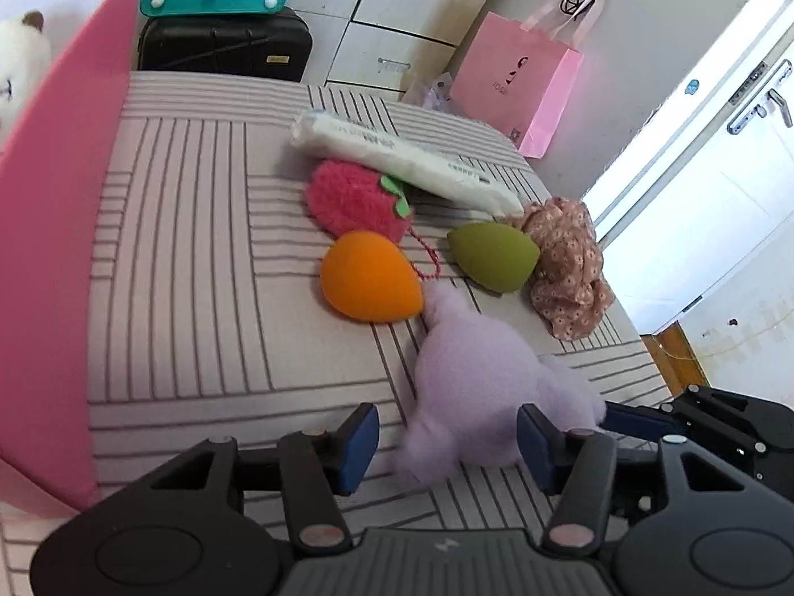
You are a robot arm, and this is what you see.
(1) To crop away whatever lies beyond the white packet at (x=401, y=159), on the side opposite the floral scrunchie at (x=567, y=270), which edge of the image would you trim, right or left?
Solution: left
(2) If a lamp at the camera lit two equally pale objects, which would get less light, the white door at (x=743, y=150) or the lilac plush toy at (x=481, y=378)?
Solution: the white door
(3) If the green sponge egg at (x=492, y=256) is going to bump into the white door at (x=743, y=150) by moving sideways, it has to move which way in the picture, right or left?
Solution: right
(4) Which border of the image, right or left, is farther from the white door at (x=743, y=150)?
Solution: left
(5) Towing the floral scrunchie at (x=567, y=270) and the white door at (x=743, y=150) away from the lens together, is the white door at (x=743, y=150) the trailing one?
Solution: no
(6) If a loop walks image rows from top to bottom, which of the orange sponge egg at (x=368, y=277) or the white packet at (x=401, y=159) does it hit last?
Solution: the orange sponge egg
